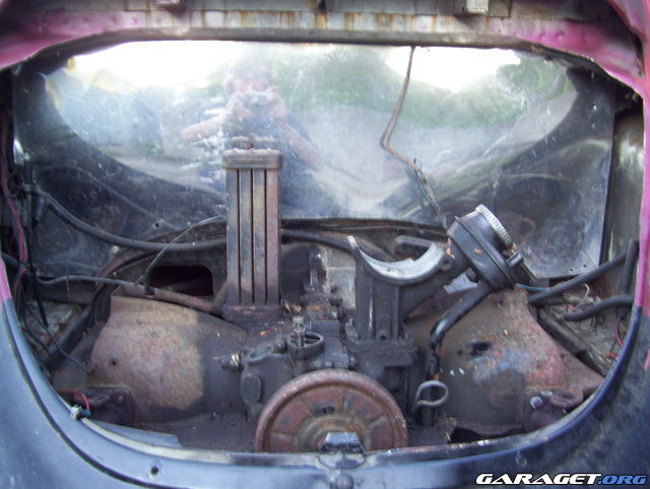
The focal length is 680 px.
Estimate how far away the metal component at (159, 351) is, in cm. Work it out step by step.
Opposite edges: (92, 348), (241, 348)
Actual size ≈ 20.3 cm
Size in the image = 241 − 92 = 149 px
Distance from the camera = focal length × actual size ÷ size in the image = 680 × 20.3 ÷ 149 = 92.6 cm
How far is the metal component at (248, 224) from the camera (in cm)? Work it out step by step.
Opposite edges: (252, 149), (252, 320)
Actual size ≈ 24.3 cm
Size in the image = 320 − 149 = 171 px
Distance from the camera = focal length × actual size ÷ size in the image = 680 × 24.3 ÷ 171 = 96.6 cm
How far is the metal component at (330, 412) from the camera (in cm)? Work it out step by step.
Opposite edges: (256, 423), (406, 420)
Actual size ≈ 17.2 cm
Size in the image = √((406 − 256)² + (423 − 420)²) = 150 px
Distance from the camera = focal length × actual size ÷ size in the image = 680 × 17.2 ÷ 150 = 78.0 cm
